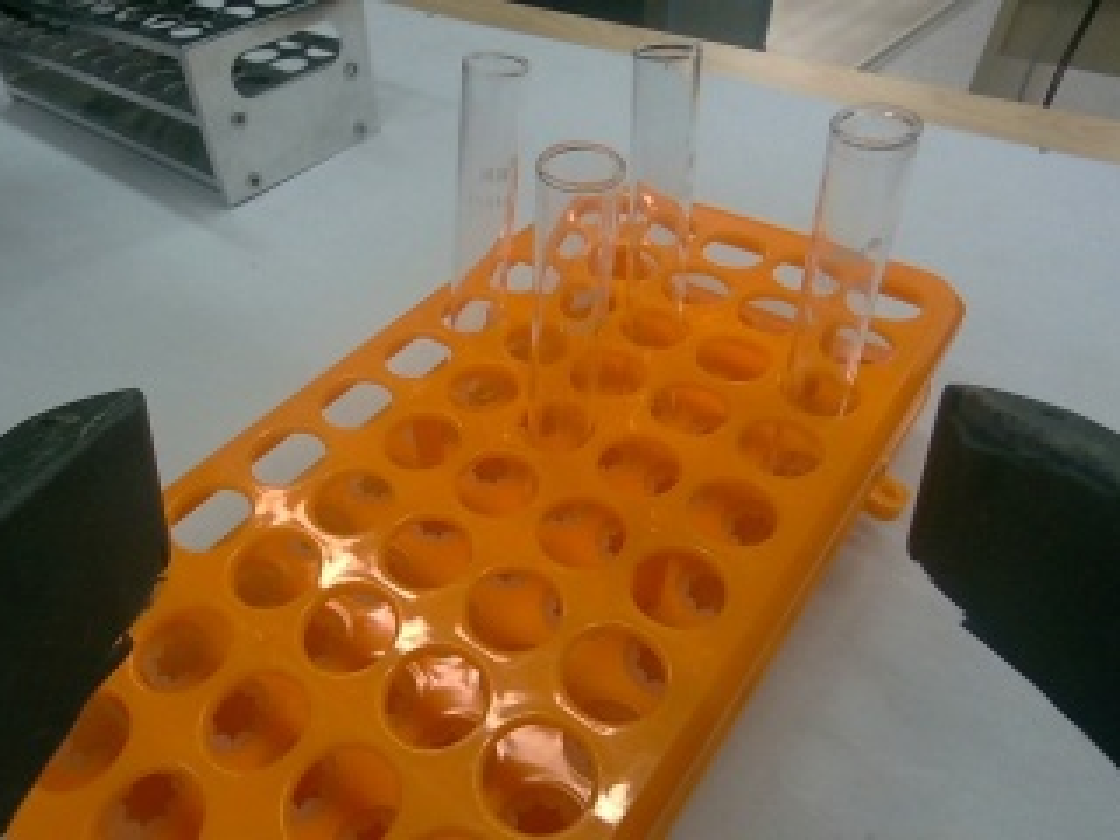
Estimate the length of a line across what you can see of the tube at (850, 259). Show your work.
Physical size ≈ 1.4 cm
Opposite edges: (808, 249), (883, 267)
Size in the image = √((883 - 808)² + (267 - 249)²) = 77 px
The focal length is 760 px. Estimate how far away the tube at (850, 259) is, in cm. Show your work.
Depth = focal length × physical size / size in the image = 760 × 1.4 / 77 = 13.8 cm
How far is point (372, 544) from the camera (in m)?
0.16
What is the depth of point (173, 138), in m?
0.38
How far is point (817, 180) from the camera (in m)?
0.35
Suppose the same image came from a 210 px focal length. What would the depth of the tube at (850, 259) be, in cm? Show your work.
Depth = focal length × physical size / size in the image = 210 × 1.4 / 77 = 3.8 cm
